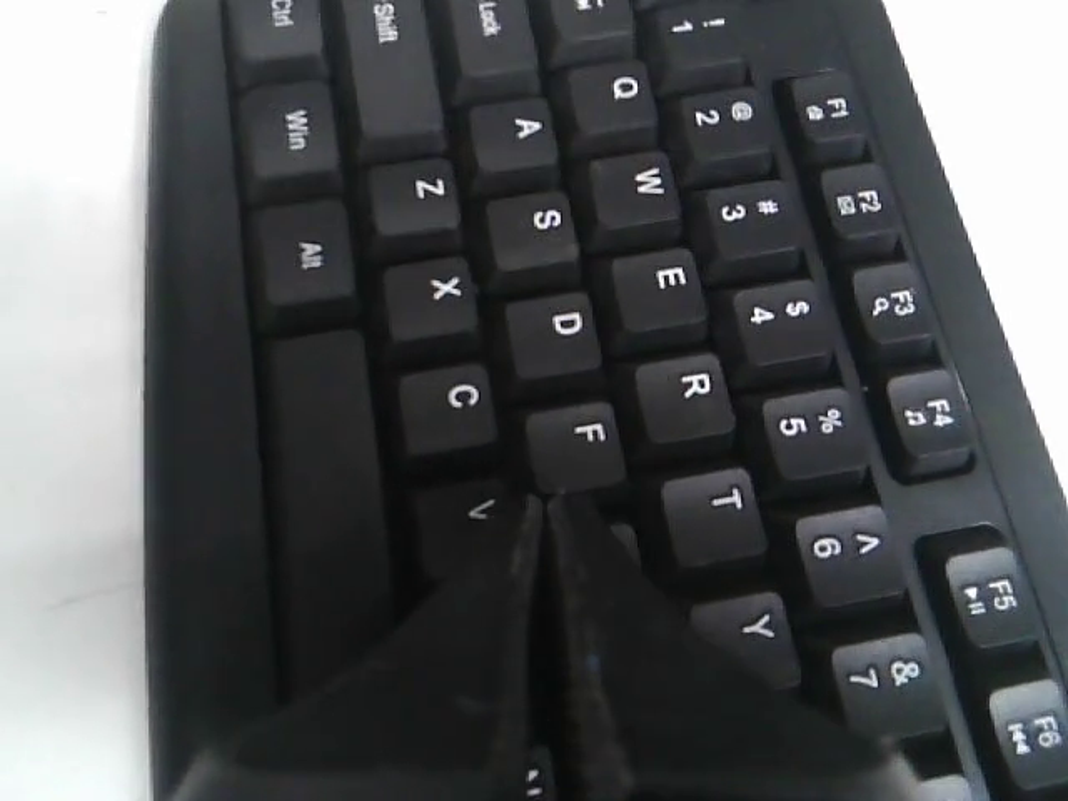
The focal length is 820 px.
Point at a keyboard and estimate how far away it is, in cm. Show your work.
Pixel: (631, 254)
Opposite edges: (146, 400), (1025, 400)
Span in the image = 1025 - 146 = 879 px
Real span ~ 14.7 cm
Depth = focal length * real span / span in the image = 820 * 14.7 / 879 = 13.7 cm
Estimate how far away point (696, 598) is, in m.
0.125
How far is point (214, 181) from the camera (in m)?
0.147
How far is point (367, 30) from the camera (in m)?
0.153
